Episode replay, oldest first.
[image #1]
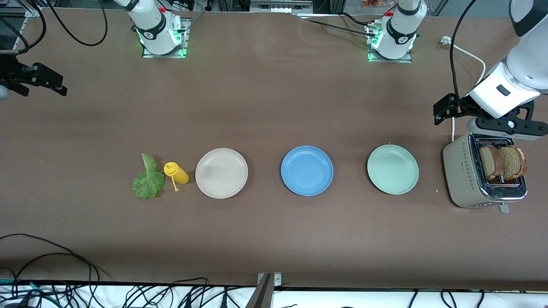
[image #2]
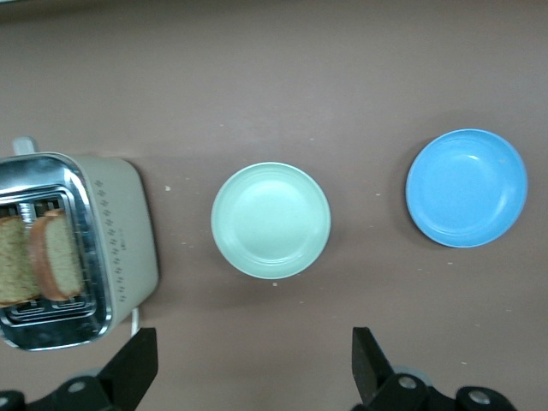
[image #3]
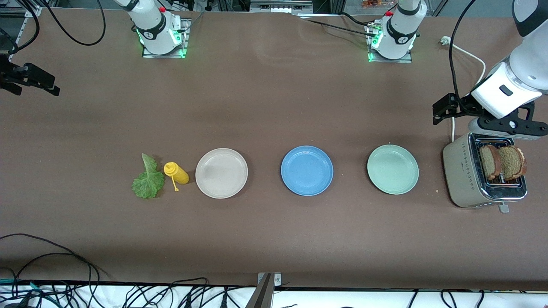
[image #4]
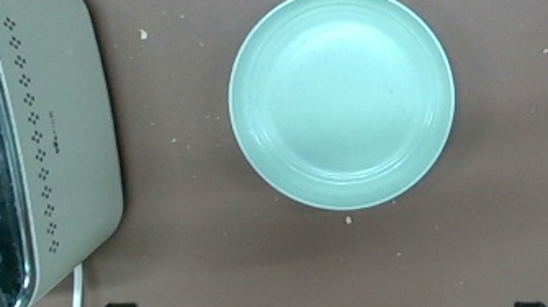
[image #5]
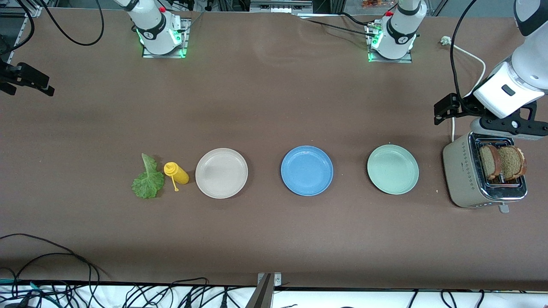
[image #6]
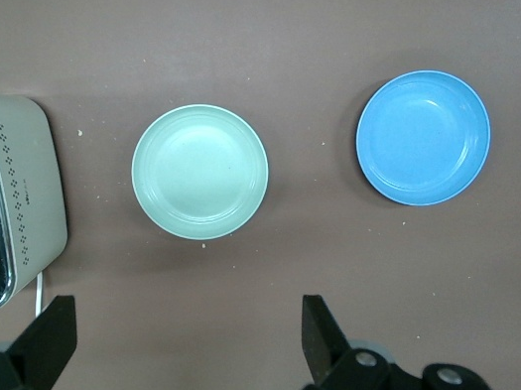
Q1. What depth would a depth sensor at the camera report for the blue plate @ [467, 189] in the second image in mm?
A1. 563 mm.

